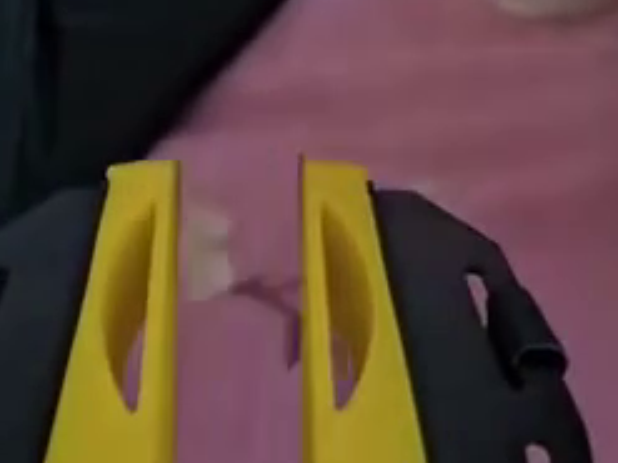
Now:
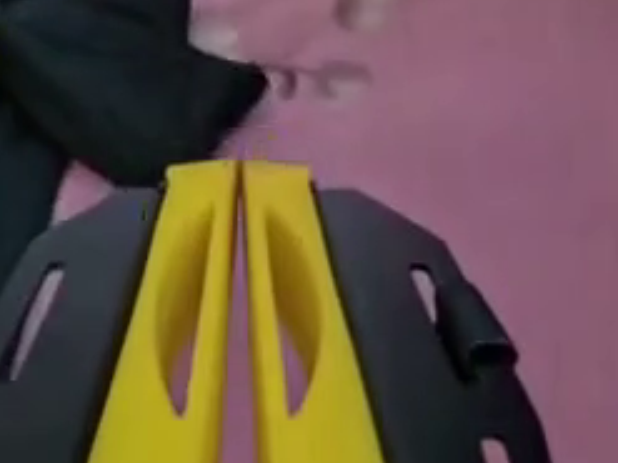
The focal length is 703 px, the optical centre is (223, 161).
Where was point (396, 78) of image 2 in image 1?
hidden
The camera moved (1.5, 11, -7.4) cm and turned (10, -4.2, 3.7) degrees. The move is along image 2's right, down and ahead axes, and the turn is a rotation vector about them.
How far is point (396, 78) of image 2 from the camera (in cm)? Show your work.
Match in image 1: hidden, so can't triangulate
Depth by eye ≈ 23.7 cm
